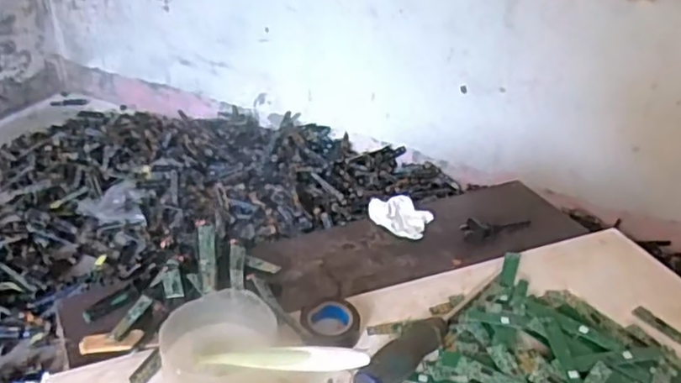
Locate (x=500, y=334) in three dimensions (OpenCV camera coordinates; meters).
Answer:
(0.139, 0.125, 0.549)

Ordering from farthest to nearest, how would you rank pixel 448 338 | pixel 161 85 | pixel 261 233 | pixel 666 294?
pixel 161 85 → pixel 261 233 → pixel 666 294 → pixel 448 338

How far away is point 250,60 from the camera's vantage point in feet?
5.056

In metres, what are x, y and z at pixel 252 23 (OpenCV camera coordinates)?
(-0.208, -0.398, 1.495)

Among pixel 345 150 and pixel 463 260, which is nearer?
pixel 463 260

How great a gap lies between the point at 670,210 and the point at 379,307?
0.928 meters

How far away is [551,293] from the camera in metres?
0.603

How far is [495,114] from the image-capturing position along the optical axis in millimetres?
1329

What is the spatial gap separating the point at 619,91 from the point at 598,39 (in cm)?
11.4

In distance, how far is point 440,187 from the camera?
4.749 ft

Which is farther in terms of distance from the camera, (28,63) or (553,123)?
(28,63)

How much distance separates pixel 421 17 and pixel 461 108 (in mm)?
211

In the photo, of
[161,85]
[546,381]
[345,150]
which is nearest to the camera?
[546,381]

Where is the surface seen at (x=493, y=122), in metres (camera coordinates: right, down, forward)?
(0.325, -0.147, 1.337)

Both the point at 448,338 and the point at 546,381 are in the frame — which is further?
the point at 448,338

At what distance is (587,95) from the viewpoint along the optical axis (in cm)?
123.7

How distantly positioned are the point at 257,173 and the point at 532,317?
0.972 metres

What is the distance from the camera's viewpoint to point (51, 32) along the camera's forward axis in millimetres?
1701

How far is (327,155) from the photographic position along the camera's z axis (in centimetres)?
148.8

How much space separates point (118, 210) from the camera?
4.515 ft

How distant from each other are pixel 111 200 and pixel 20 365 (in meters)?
0.458

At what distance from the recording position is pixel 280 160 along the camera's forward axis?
4.819 feet

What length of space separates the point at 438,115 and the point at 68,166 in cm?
86.6
